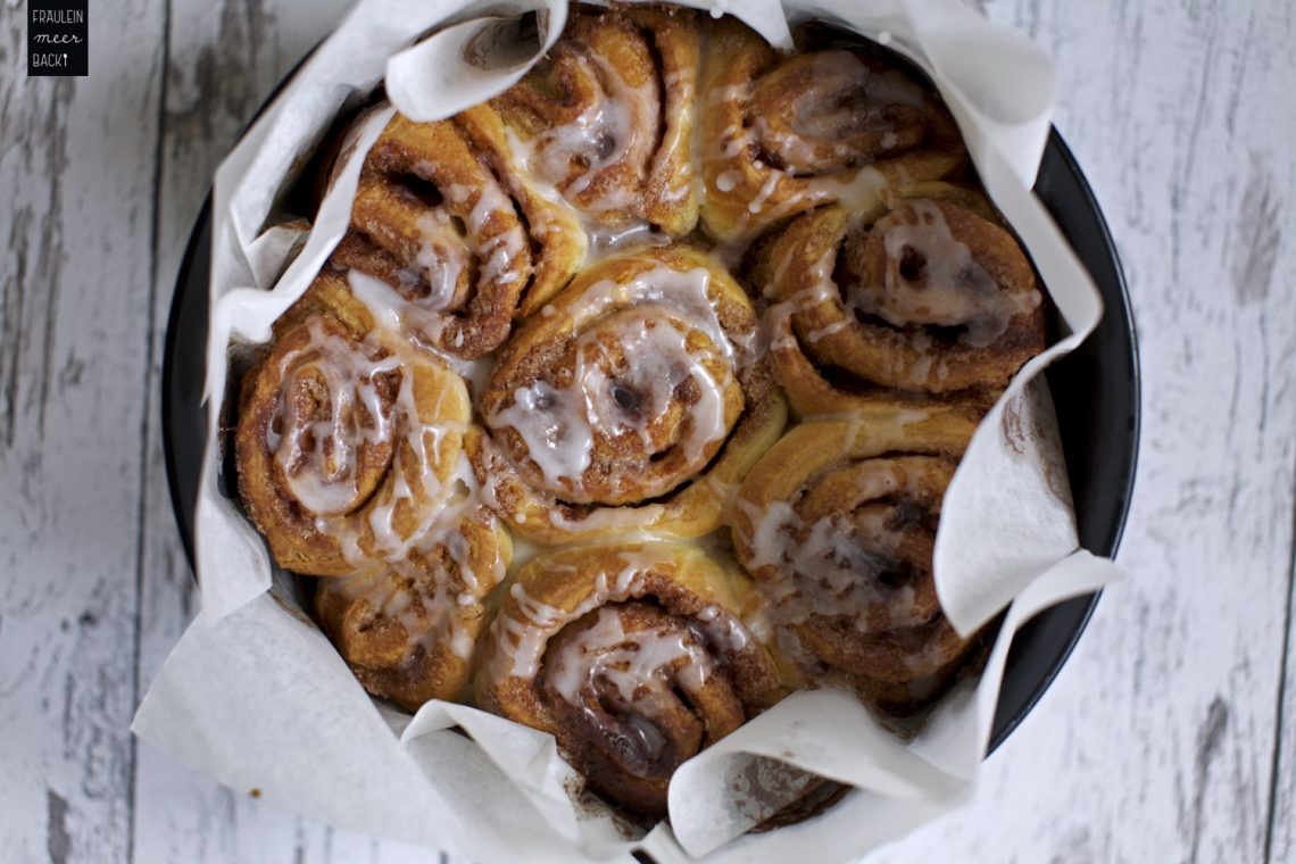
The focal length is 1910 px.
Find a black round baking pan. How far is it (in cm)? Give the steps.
Position in the image: (1072, 387)
Edge pixels: (163, 379), (1135, 433)
Apparent size = sqrt((1135 - 163)^2 + (433 - 379)^2) = 973 px
Actual size ≈ 28.0 cm
Depth = focal length * actual size / apparent size = 1910 * 28.0 / 973 = 55.0 cm
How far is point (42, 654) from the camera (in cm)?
65.1
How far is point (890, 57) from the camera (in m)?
0.560
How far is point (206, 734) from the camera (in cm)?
56.2
